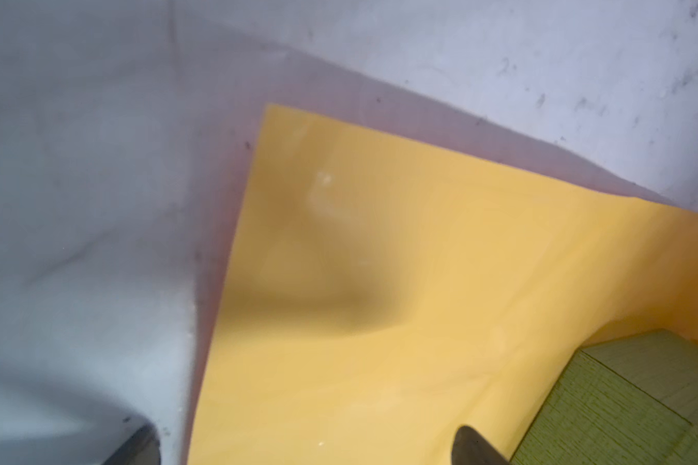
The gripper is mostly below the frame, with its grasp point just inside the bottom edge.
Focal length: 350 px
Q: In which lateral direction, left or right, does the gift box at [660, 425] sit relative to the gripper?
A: My answer: right.
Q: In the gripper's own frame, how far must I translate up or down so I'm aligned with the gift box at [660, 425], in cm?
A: It's 5.6 cm down.
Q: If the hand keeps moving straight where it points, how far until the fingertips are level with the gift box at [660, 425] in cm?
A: The gift box at [660, 425]: 5.0 cm.
